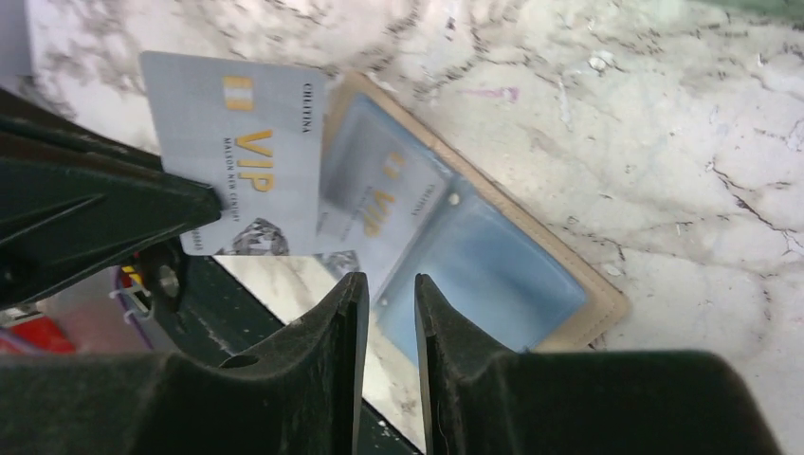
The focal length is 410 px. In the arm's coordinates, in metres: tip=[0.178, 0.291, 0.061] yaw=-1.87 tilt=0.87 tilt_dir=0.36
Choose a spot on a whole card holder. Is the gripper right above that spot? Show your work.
Whole card holder: at (515, 280)
Spot straight below the gripper: (448, 255)
Offset right in the image ≈ 0.030 m
Offset up in the image ≈ -0.005 m
Image right, in the arm's axes = (cos(yaw), sin(yaw)) = (cos(-1.87), sin(-1.87)) = (-0.295, -0.956)
Image up, in the arm's axes = (-sin(yaw), cos(yaw)) = (0.956, -0.295)
Move = offset right × image right + offset up × image up = 0.030 × (-0.295, -0.956) + (-0.005) × (0.956, -0.295) = (-0.014, -0.027) m
Goal = tip + move = (0.178, 0.291) + (-0.014, -0.027) = (0.164, 0.264) m
Length of the move = √((-0.014)² + (-0.027)²) = 0.030 m
Lined up (within 0.02 m)? 0.030 ≥ 0.02, so no
